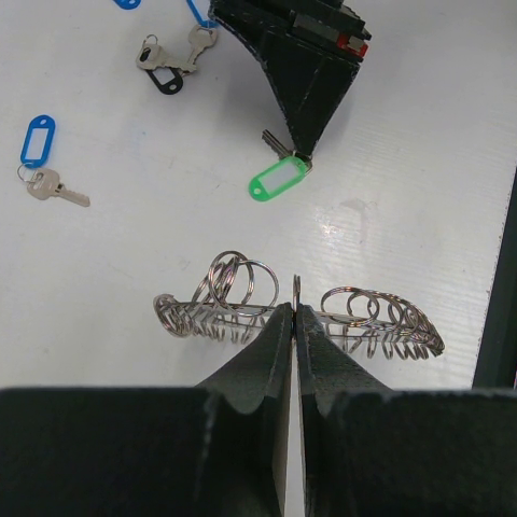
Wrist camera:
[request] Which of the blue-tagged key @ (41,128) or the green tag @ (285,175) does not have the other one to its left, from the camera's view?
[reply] the blue-tagged key
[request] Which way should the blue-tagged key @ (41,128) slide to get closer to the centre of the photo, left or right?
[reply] right
